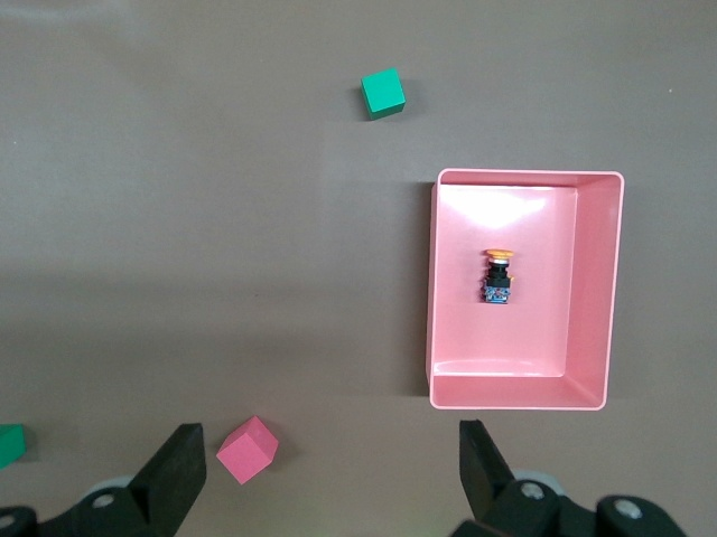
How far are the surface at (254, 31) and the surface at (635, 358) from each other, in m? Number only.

0.767

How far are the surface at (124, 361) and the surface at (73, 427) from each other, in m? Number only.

0.145

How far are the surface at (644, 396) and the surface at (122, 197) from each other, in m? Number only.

0.876

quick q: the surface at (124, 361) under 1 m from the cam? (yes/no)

yes

